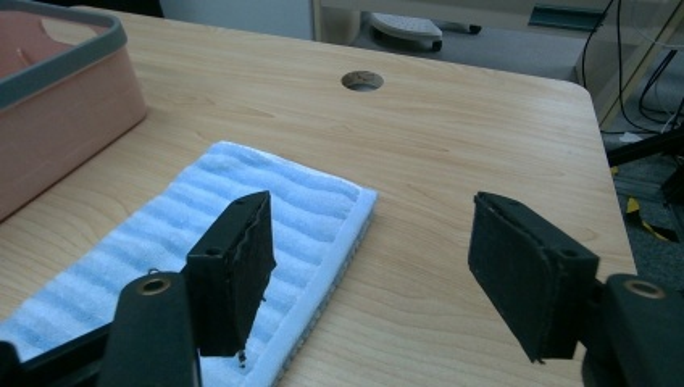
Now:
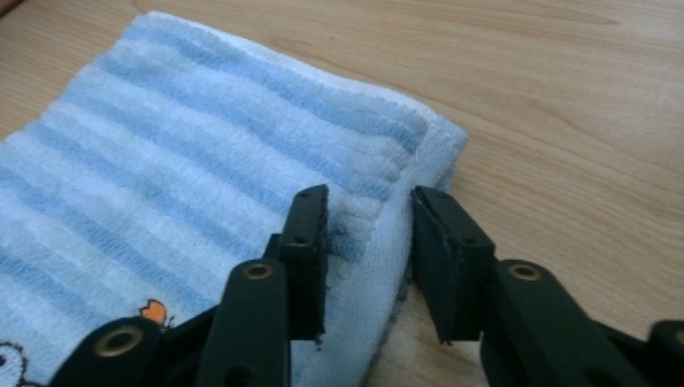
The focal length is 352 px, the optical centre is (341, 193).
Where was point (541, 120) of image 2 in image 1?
[411, 192]
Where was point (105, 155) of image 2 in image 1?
[207, 205]
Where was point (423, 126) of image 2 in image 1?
[357, 190]
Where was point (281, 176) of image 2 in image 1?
[292, 214]
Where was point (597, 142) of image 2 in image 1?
[435, 201]
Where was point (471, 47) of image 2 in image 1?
[381, 160]
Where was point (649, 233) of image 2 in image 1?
[453, 236]
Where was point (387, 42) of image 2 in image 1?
[340, 157]
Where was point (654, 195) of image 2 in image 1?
[456, 222]
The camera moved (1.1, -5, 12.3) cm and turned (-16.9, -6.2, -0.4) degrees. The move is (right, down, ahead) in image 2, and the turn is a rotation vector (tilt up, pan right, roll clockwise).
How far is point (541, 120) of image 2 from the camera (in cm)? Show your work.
Match in image 1: (411, 192)
Lens distortion: small
Without the rotation = (411, 192) rotated by (16.9, 6.2, 0.4) degrees = (457, 84)
Disparity in x = 457 - 541 = -84 px
Pixels from centre = 457 - 341 = 116 px
Depth = (focal length * move right - pixels from centre * move ahead) / disparity = (352 * 1.1 - 116 * 12.3) / (-84) = (387.2 - 1426.8) / (-84) = -1039.6 / (-84) = 12.4 cm
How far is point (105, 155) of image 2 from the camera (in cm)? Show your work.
Match in image 1: (207, 205)
Lens distortion: small
Without the rotation = (207, 205) rotated by (16.9, 6.2, 0.4) degrees = (246, 100)
Disparity in x = 246 - 105 = 141 px
Pixels from centre = 246 - 341 = -95 px
Depth = (focal length * move right - pixels from centre * move ahead) / disparity = (352 * 1.1 - (-95) * 12.3) / 141 = (387.2 - (-1168.5)) / 141 = 1555.7 / 141 = 11.0 cm
